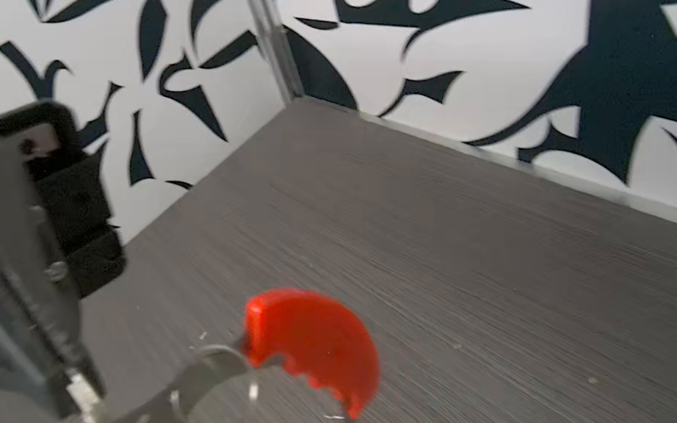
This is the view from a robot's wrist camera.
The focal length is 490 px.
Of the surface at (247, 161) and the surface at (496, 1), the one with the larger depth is the surface at (247, 161).
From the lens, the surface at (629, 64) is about 49.2 cm away.
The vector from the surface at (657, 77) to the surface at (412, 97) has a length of 28.9 cm.
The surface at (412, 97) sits 70.7 cm from the camera.
